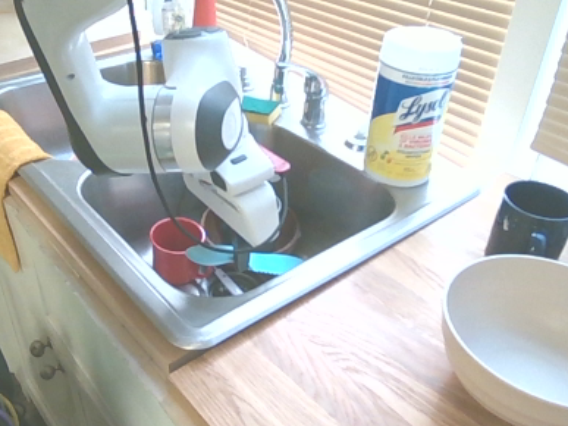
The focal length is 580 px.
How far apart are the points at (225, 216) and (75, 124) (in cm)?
24.2
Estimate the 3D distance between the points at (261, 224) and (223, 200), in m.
0.07
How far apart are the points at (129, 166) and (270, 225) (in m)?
0.19
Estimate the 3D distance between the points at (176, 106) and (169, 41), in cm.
9.5
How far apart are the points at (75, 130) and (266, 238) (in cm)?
25.8
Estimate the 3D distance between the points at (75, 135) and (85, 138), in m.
0.01
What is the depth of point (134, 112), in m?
0.59
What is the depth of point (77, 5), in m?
0.45
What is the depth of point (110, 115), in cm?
60.0
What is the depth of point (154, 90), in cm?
60.1
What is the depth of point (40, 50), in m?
0.53
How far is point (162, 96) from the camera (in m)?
0.59
